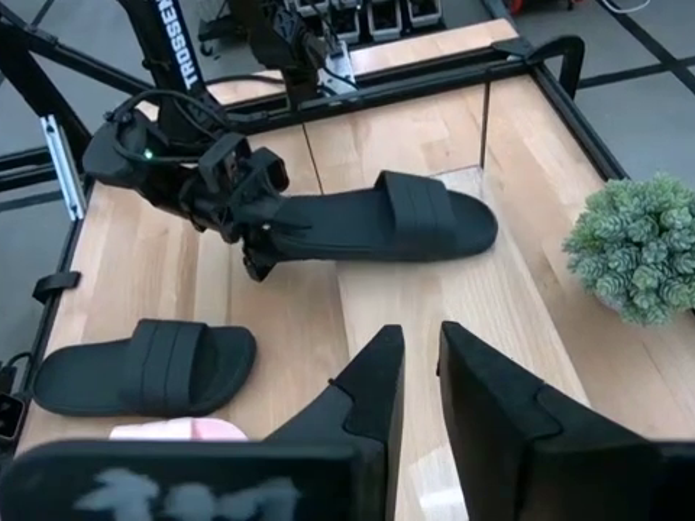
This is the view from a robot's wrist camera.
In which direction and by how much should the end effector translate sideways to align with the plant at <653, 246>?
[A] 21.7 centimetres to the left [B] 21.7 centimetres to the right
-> [B] 21.7 centimetres to the right
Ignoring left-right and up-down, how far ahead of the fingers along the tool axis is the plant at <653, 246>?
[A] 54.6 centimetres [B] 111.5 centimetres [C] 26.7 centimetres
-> [C] 26.7 centimetres
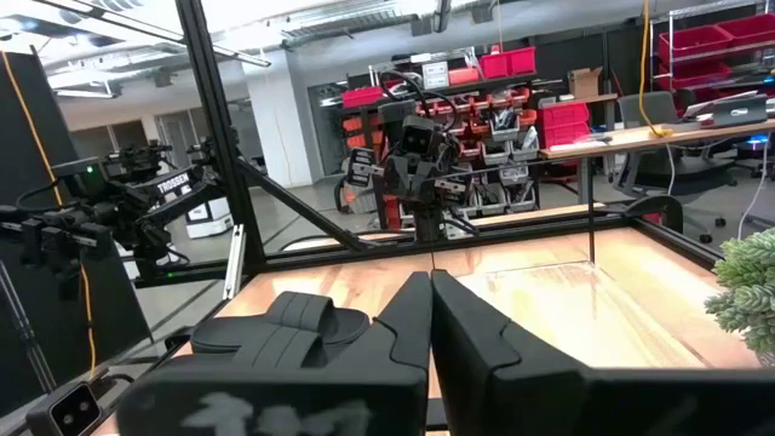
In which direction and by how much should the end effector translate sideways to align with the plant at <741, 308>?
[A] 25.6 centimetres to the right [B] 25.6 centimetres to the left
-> [A] 25.6 centimetres to the right
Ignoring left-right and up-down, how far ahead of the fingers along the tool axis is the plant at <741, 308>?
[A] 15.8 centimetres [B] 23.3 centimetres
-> [A] 15.8 centimetres
